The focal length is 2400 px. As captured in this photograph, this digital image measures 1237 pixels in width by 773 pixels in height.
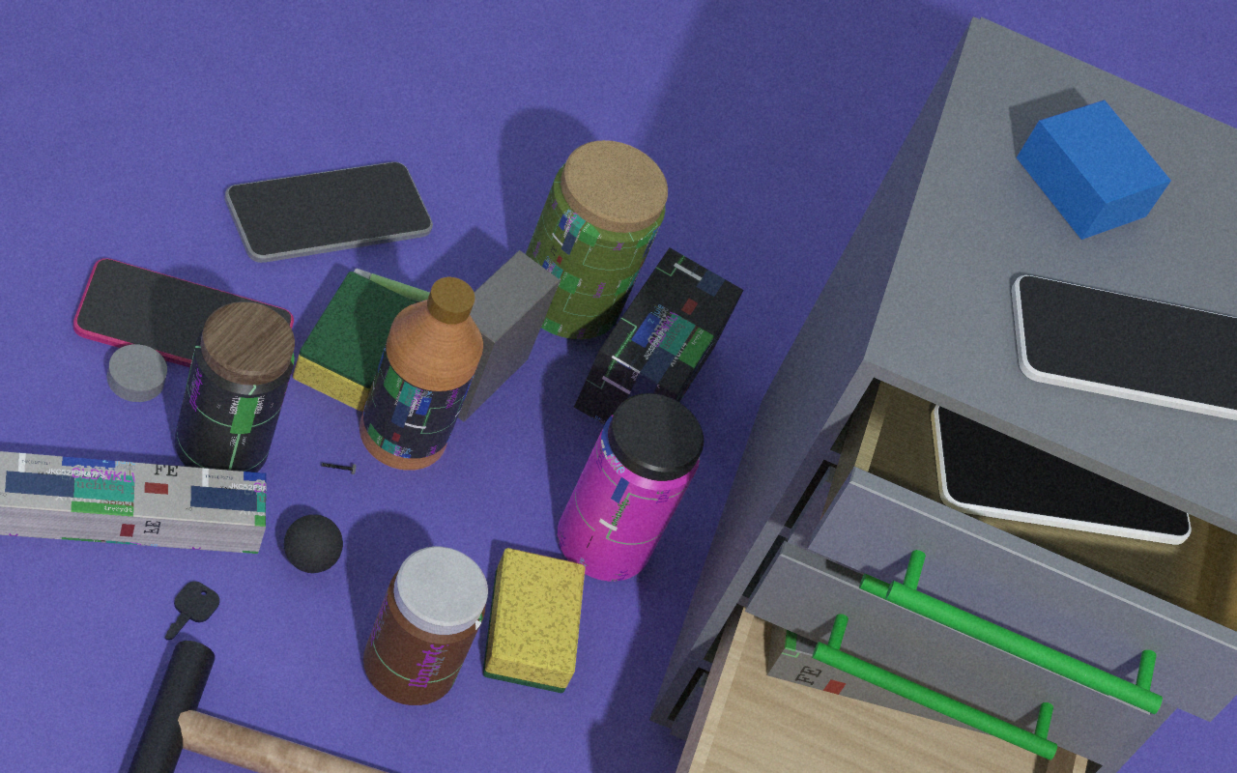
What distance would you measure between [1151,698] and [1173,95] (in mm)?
1018

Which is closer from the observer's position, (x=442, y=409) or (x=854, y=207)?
(x=442, y=409)

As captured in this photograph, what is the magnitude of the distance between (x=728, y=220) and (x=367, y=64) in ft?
1.037

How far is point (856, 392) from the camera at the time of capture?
134.2 centimetres

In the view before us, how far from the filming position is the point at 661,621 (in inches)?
66.66

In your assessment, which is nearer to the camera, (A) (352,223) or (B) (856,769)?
(B) (856,769)

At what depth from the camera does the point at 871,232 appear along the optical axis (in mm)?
1569

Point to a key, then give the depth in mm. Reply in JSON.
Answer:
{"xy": [193, 606], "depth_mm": 1594}

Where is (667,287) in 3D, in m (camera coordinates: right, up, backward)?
(0.036, 0.073, -1.781)

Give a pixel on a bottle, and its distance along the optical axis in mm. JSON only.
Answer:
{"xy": [422, 378], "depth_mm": 1624}

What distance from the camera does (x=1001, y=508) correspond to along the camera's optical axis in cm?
137.9

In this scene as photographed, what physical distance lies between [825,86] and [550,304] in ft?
1.338

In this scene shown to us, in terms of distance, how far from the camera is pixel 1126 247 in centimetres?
143.2

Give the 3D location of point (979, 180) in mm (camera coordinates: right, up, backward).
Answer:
(215, 123, -1431)

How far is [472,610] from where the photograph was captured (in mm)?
1527

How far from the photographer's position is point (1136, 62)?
2199 mm

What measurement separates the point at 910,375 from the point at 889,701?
1.095ft

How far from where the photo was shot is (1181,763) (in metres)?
1.745

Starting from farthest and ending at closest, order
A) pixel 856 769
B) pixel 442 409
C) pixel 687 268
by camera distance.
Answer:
pixel 687 268, pixel 442 409, pixel 856 769
